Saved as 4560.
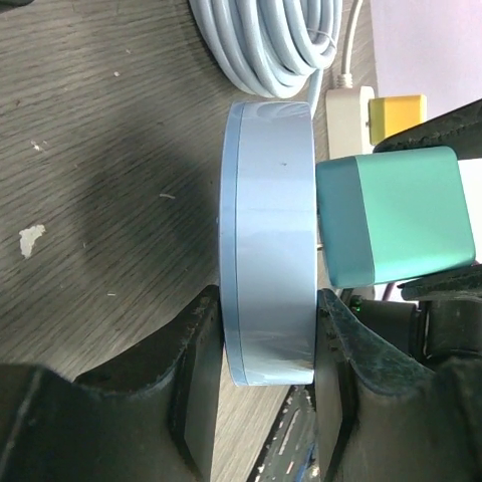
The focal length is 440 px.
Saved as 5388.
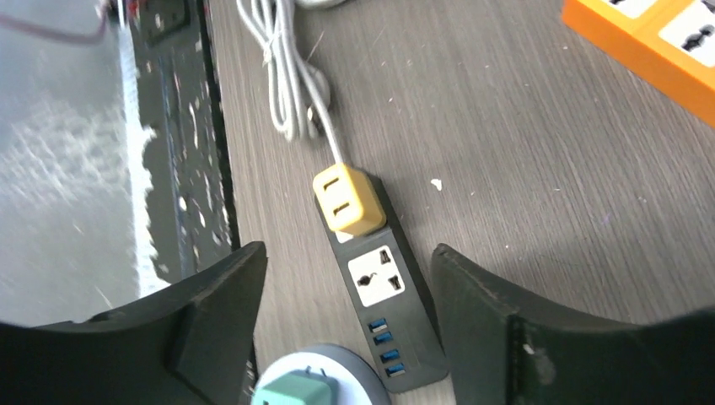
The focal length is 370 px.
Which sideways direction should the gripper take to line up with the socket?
right

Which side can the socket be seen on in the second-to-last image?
right

